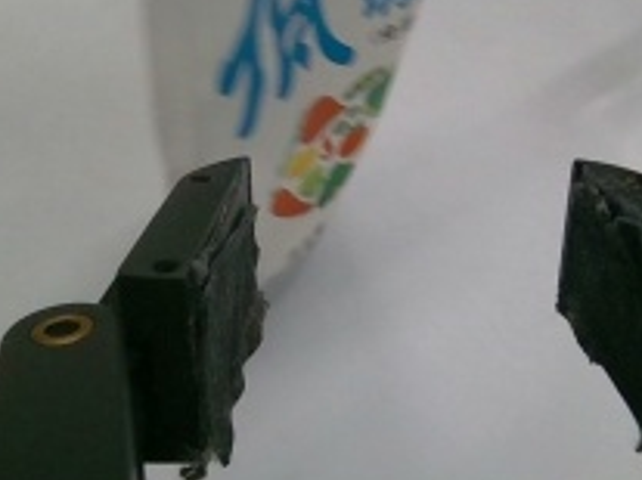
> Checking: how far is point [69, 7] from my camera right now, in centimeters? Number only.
24.9
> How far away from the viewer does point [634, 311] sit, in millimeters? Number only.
84
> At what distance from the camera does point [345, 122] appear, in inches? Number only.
6.5
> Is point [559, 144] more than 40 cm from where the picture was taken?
no
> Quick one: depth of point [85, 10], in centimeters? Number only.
25.0
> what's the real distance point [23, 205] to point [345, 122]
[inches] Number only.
4.2
